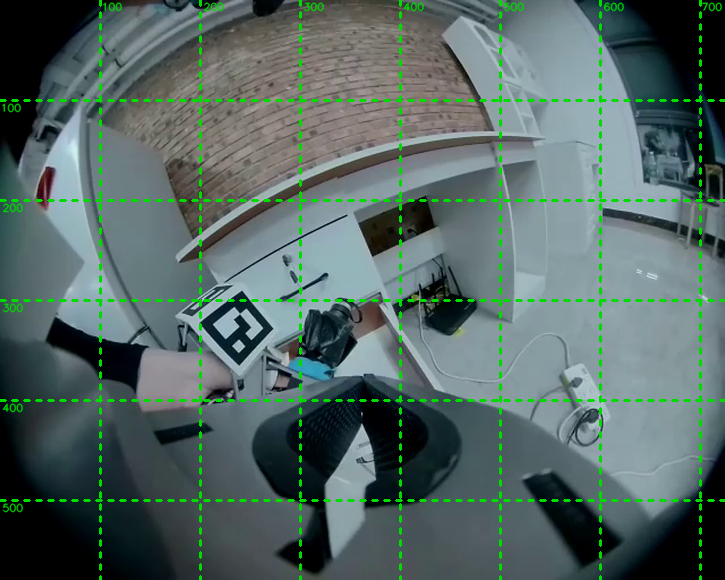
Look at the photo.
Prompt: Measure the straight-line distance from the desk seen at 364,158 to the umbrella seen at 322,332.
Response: 0.300 metres

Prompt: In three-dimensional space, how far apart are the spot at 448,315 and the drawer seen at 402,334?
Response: 0.555 metres

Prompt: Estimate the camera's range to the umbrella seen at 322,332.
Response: 0.254 metres

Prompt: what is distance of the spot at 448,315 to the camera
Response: 0.803 metres

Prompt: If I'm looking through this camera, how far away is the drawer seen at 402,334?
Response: 0.363 metres

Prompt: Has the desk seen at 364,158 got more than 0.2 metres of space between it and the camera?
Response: yes

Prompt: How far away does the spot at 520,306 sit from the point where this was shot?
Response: 0.630 metres

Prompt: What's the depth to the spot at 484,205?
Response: 0.508 metres

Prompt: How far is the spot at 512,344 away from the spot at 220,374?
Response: 0.854 metres

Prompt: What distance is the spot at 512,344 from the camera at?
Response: 0.542 metres

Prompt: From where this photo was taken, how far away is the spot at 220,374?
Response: 0.123 metres

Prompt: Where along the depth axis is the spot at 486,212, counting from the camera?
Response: 0.515 metres

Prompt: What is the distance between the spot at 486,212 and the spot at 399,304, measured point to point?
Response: 0.672 metres

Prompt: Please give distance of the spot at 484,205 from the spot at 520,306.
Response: 0.496 metres

